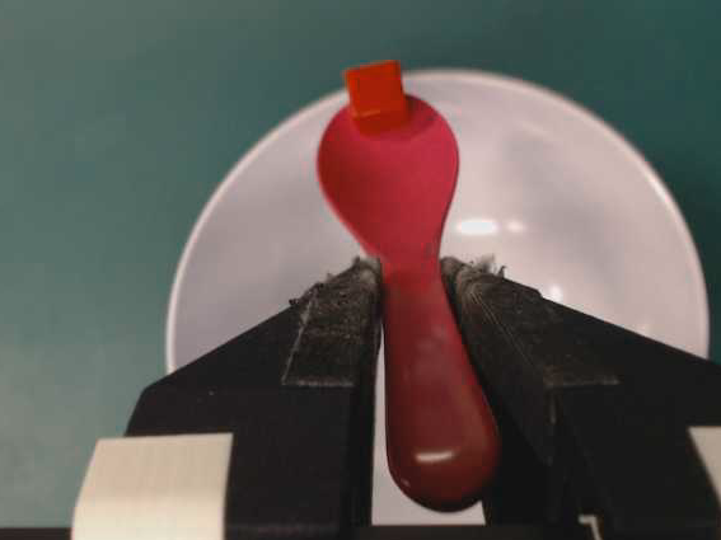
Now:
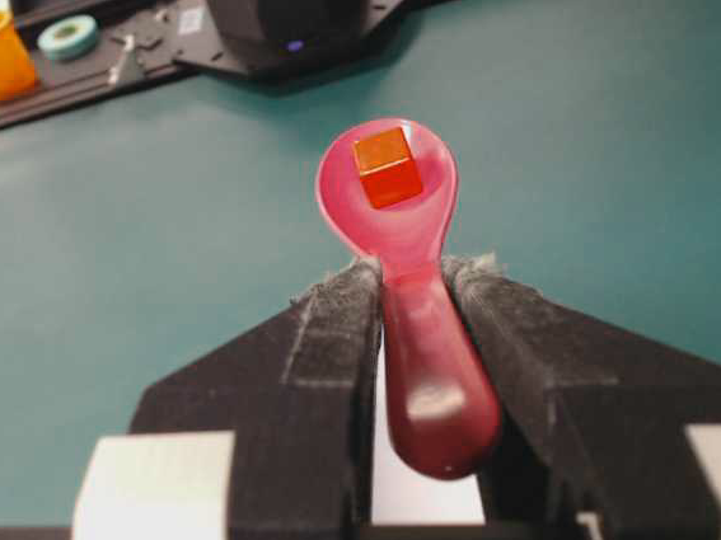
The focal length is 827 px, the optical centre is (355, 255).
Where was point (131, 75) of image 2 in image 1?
out of view
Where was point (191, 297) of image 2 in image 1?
[102, 51]
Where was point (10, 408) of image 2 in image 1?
out of view
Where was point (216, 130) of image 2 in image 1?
out of view
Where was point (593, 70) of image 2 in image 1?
out of view
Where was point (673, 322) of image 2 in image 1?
[698, 76]
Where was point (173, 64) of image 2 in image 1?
out of view
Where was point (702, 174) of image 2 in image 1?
out of view
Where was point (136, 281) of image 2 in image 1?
[33, 29]
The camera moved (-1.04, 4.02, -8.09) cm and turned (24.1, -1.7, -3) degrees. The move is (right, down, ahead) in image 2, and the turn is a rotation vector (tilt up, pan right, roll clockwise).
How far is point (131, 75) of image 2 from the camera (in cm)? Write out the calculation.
In image 1: out of view, so can't triangulate
Depth by eye ~ 65.3 cm
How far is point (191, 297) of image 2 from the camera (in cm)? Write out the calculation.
In image 1: (102, 51)
Lens distortion: small
With the camera's turn undone = (102, 51) rotated by (-24.1, 1.7, 3) degrees = (134, 392)
Parallax in y = 392 - 297 = 95 px
Pixels from centre = 392 - 255 = 137 px
Depth = (focal length * move down - pixels from centre * move ahead) / parallax = (827 * 4.02 - 137 * (-8.09)) / 95 = (3324.54 - (-1108.33)) / 95 = 4432.87 / 95 = 46.7 cm
